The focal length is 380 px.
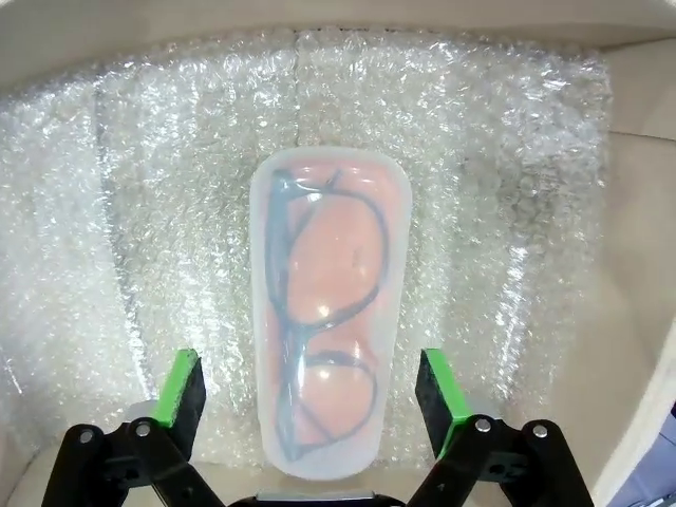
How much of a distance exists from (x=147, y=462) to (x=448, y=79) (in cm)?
16.9

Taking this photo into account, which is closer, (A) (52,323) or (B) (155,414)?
(B) (155,414)

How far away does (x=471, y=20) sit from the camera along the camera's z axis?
112 mm

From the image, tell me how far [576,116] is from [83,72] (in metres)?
0.217

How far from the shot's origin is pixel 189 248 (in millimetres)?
166

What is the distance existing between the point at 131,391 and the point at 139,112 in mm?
155

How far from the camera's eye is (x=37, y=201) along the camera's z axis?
0.152 meters

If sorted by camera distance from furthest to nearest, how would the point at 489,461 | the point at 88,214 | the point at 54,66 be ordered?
the point at 88,214 → the point at 54,66 → the point at 489,461

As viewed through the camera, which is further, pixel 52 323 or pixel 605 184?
pixel 52 323

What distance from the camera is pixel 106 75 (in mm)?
131

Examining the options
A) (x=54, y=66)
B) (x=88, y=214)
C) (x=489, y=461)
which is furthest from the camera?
(x=88, y=214)

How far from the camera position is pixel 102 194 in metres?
0.154

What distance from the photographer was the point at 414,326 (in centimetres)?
18.0

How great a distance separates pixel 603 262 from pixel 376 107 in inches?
4.69

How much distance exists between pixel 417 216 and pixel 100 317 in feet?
0.557

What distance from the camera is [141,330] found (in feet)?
0.588

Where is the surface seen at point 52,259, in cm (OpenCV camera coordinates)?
(-15.2, -0.1, 16.3)

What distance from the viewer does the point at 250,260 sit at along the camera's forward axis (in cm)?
15.5

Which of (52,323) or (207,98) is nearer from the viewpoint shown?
(207,98)

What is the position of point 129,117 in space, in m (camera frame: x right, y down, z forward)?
(-0.092, -0.063, 0.143)

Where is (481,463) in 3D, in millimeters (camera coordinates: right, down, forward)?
(35, 49, 79)

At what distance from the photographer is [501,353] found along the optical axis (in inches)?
7.35

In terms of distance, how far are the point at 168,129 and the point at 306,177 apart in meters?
0.065
